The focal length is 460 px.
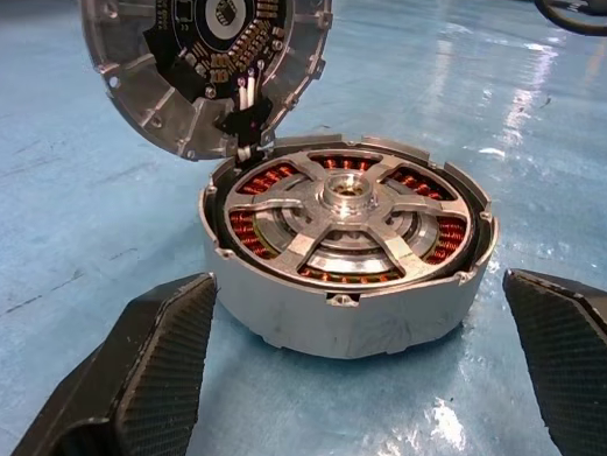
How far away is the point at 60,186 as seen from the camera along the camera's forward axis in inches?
8.09

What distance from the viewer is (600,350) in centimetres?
6.9

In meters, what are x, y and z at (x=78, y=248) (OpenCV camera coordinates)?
(-0.081, 0.008, 0.170)

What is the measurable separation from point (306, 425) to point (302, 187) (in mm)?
74

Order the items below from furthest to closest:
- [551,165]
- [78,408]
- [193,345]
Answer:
[551,165]
[193,345]
[78,408]

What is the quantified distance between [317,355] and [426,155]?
3.56 inches

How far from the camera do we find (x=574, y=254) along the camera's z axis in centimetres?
17.8

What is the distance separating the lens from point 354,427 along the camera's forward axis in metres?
0.11

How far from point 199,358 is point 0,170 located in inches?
6.81

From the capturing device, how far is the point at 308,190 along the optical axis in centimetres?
15.0

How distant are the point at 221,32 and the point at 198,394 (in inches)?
4.36

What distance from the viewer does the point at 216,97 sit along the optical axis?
15.5 cm

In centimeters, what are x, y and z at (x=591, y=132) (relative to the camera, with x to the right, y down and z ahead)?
(18.6, -6.2, 28.8)

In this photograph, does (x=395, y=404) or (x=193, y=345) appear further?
(x=395, y=404)

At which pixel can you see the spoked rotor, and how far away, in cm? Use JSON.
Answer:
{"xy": [346, 209], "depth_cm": 13.9}

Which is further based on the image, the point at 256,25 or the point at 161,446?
the point at 256,25

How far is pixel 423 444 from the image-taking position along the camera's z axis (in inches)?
4.35

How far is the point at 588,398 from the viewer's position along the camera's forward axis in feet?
0.23
